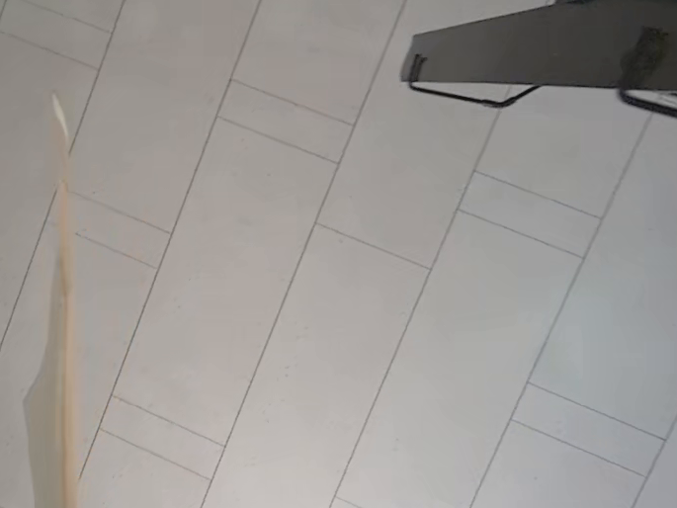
How far from the camera would you say the spot at (250, 33) is? Reply in plain English.
=> It's 0.682 meters away.
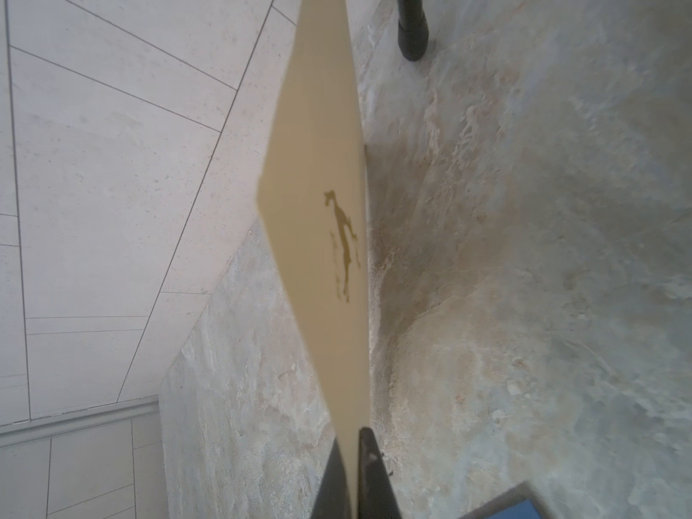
How far from the camera would you say the spot at (376, 502) is? Reply in plain English.
=> It's 0.061 meters away.
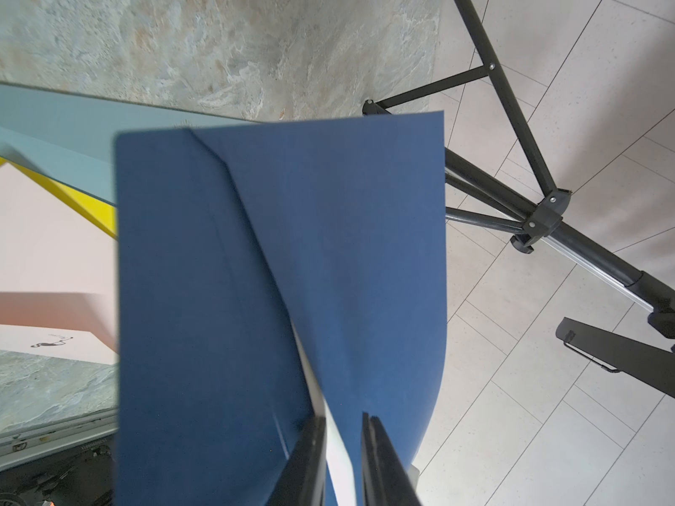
How far from the camera would you say the spot at (563, 155) is? Reply in plain English.
=> It's 0.458 meters away.
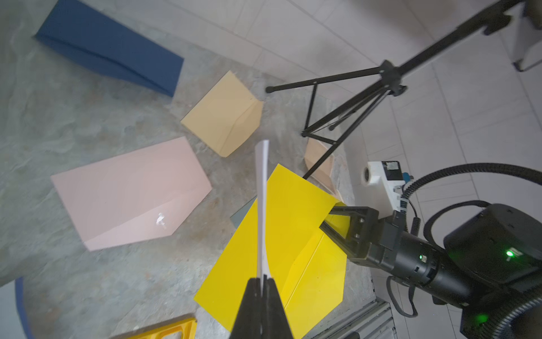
How far from the camera would you say the spot at (92, 60) is? Reply in plain English.
=> It's 0.349 meters away.
